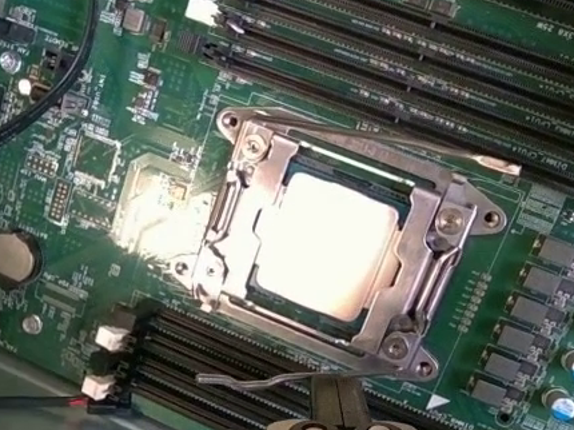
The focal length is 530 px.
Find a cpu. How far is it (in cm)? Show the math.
Pixel: (329, 247)
Edges: (299, 303), (350, 188)
Apparent size = sqrt((350 - 299)^2 + (303 - 188)^2) = 126 px
True size: about 4.2 cm
Depth = focal length * true size / apparent size = 530 * 4.2 / 126 = 17.7 cm
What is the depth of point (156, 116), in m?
0.187
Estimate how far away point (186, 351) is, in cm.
19.5
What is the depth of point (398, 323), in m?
0.178
